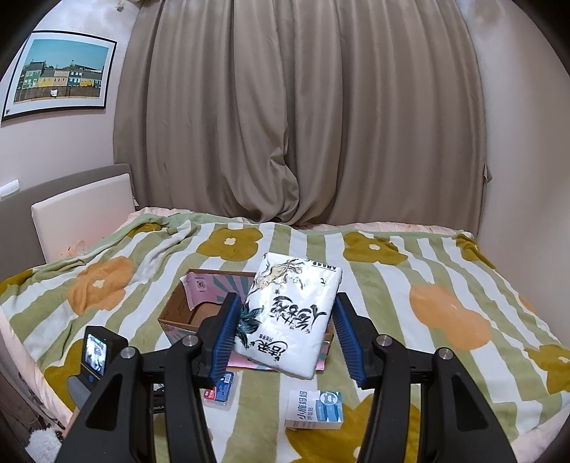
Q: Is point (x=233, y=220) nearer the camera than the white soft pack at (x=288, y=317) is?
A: no
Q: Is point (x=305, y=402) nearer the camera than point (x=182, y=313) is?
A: yes
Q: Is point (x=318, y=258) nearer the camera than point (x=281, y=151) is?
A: yes
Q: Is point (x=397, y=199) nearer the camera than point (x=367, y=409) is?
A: no
